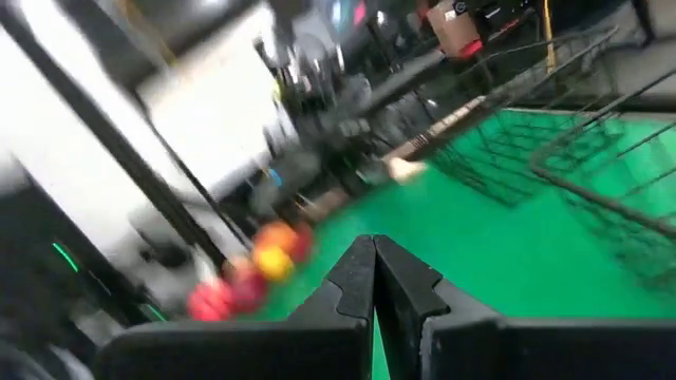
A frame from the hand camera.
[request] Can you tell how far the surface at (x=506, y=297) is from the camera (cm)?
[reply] Approx. 31.9 centimetres
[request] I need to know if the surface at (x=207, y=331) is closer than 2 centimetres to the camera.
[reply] No
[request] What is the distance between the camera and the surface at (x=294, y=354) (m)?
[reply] Approx. 0.036 metres
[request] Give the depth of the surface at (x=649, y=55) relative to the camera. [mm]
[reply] Approx. 2596 millimetres
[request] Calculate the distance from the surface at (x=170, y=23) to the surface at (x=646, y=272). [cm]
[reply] Approx. 197.1 centimetres
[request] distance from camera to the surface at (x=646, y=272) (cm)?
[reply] Approx. 25.9 centimetres
